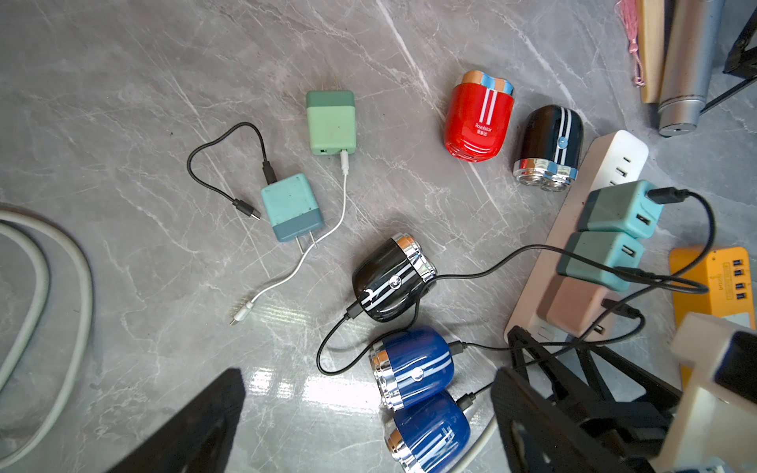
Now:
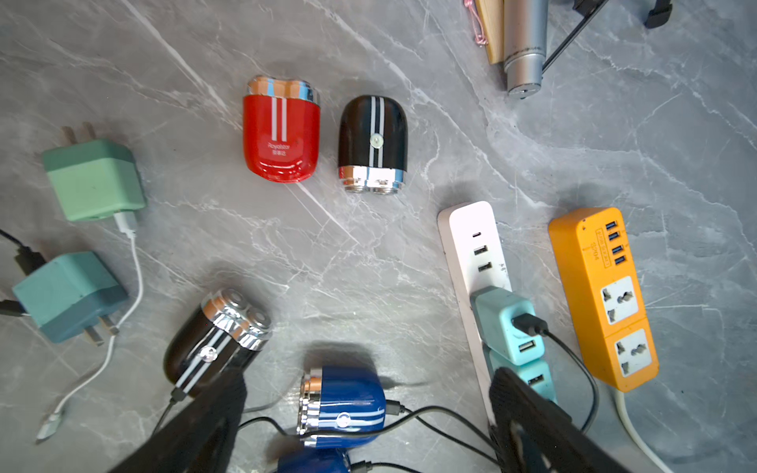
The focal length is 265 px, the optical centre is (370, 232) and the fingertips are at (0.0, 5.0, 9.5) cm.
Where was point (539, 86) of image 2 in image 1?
[695, 128]
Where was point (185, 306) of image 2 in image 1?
[362, 242]
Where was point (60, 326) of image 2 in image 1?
[289, 228]
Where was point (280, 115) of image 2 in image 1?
[489, 103]
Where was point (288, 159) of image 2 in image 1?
[483, 140]
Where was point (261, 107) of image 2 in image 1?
[477, 93]
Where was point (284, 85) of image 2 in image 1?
[494, 81]
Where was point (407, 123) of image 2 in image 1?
[580, 134]
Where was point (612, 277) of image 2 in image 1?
[732, 310]
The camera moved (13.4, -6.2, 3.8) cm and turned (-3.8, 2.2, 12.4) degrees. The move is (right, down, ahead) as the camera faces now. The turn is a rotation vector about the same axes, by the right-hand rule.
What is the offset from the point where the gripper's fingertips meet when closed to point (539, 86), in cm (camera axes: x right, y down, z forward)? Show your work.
Match in image 1: (695, 128)
Lens distortion: small
With the camera's turn undone = (695, 128) rotated by (3.8, -2.2, -12.4) degrees = (651, 46)
Shift in x = 651 - 539 = 112 px
Pixels from centre = 651 - 370 = 281 px
Depth = (focal length * move right - pixels from centre * move ahead) / shift = (265 * 13.4 - 281 * 3.8) / 112 = (3551 - 1067.8) / 112 = 2483.2 / 112 = 22.2 cm
Right of the camera ≈ 14.3 cm
Down from the camera ≈ -11.6 cm
Offset = (right, down, depth) - fingertips = (14.3, -11.6, 22.2) - (0.0, 5.0, 9.5) = (14.3, -16.6, 12.7) cm
Would the fingertips close on that exact spot? no
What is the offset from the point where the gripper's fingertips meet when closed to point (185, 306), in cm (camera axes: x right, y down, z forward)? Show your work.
Match in image 1: (362, 242)
Lens distortion: small
With the camera's turn undone = (362, 242) rotated by (3.8, -2.2, -12.4) degrees = (352, 227)
Shift in x = 352 - 185 = 167 px
Pixels from centre = 352 - 370 = -18 px
Depth = (focal length * move right - pixels from centre * move ahead) / shift = (265 * 13.4 - (-18) * 3.8) / 167 = (3551 - (-68.4)) / 167 = 3619.4 / 167 = 21.7 cm
Right of the camera ≈ -15.1 cm
Down from the camera ≈ 5.7 cm
Offset = (right, down, depth) - fingertips = (-15.1, 5.7, 21.7) - (0.0, 5.0, 9.5) = (-15.1, 0.7, 12.2) cm
Would the fingertips close on that exact spot? no
